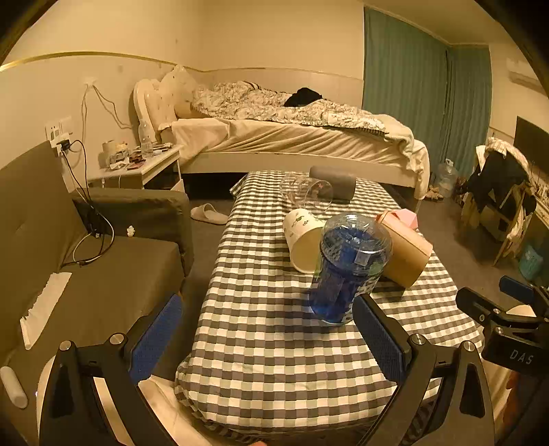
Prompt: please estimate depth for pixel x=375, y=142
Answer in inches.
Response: 46.0 in

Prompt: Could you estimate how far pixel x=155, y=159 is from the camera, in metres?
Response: 0.893 m

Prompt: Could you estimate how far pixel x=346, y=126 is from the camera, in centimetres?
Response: 113.0 cm

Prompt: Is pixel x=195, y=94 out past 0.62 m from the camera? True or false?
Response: true

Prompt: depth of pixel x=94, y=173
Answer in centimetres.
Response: 80.0 cm

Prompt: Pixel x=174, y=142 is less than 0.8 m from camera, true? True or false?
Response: false

